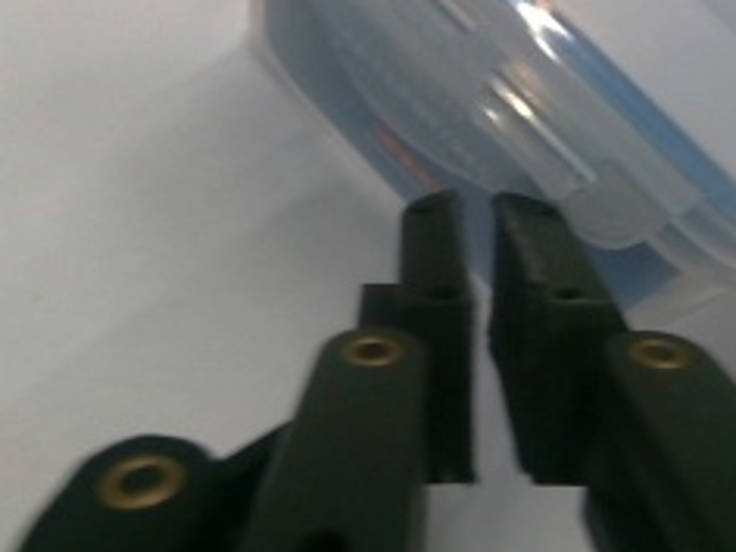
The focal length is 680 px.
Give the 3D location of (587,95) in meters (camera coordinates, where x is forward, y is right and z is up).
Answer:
(0.084, 0.028, 0.023)

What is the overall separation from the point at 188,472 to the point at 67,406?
0.230ft

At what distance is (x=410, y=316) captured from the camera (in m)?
0.083

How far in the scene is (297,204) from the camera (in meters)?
0.146

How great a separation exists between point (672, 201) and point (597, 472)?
0.036 metres

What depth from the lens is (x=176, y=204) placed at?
5.56 inches

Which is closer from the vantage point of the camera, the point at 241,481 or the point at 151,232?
the point at 241,481

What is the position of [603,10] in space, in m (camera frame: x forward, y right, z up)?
(0.185, 0.067, 0.075)

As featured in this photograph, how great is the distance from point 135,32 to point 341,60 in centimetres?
5.3

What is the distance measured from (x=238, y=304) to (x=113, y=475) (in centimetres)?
7.3

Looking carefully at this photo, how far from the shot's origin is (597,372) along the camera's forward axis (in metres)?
0.075

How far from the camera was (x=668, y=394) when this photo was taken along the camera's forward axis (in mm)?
65

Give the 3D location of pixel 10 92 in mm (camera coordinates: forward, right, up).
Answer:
(145, -73, 38)

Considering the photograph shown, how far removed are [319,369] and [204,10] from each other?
0.118m

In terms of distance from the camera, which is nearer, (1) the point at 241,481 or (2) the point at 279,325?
(1) the point at 241,481

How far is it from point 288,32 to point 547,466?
0.345ft

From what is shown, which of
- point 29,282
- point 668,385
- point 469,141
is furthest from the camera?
point 29,282

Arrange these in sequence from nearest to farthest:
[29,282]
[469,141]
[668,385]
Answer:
[668,385] < [469,141] < [29,282]

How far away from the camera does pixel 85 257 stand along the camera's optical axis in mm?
134

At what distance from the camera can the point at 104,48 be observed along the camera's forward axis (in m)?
0.153

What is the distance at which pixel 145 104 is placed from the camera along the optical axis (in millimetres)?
149

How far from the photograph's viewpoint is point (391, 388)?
0.071 meters

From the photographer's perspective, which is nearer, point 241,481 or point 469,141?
point 241,481
